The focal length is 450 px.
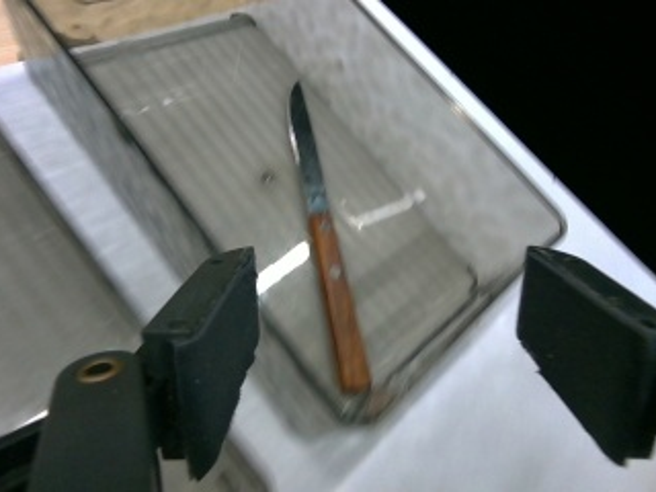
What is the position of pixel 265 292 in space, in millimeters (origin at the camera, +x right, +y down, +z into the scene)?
(-32, 24, 236)

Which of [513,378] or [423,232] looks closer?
[513,378]

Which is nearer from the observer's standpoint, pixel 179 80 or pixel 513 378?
pixel 513 378

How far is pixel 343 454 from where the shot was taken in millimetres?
210

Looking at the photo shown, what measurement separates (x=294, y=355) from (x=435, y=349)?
0.057m

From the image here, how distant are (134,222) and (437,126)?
0.172 m

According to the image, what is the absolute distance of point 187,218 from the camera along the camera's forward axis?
160 mm

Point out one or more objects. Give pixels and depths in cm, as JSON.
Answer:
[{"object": "knife", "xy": [331, 269], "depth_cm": 25.0}]

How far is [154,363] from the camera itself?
6.9 centimetres

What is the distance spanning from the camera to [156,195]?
0.584ft

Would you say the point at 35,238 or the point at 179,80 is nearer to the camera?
the point at 35,238

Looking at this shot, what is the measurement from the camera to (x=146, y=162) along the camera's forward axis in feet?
0.541

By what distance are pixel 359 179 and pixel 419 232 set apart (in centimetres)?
5.1

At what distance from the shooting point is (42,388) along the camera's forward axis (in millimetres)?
188

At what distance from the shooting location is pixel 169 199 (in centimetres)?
16.7

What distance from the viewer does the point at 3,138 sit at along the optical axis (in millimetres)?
234

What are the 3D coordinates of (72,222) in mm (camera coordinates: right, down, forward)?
(-125, -12, 225)

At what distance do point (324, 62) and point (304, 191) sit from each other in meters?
0.090
